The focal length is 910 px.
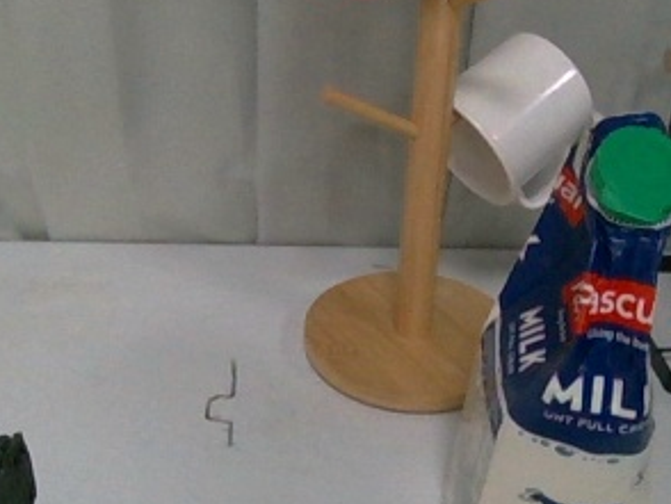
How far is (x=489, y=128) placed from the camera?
18.13 inches

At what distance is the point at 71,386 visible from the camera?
503 mm

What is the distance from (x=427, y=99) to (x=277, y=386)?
0.180m

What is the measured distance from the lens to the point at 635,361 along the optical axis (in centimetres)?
30.0

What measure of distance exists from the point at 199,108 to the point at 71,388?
0.604 feet

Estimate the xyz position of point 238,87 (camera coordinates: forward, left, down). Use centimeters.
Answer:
(54.9, 5.9, -9.9)

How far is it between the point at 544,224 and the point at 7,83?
34.3 cm

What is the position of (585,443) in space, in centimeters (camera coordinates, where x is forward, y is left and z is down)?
(31.2, -8.5, 6.5)

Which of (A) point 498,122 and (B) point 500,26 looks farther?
(B) point 500,26

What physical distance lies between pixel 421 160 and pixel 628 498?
20.2 cm

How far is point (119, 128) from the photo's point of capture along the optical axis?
56.2 cm

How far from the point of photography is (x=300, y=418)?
0.488 meters

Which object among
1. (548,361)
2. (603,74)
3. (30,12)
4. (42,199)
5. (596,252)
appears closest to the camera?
(596,252)

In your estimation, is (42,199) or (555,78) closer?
(555,78)

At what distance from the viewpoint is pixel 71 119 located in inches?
21.90

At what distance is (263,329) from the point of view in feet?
1.823

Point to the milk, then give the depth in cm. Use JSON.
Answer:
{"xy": [562, 377], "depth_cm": 30.6}

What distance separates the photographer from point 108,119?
55.8cm
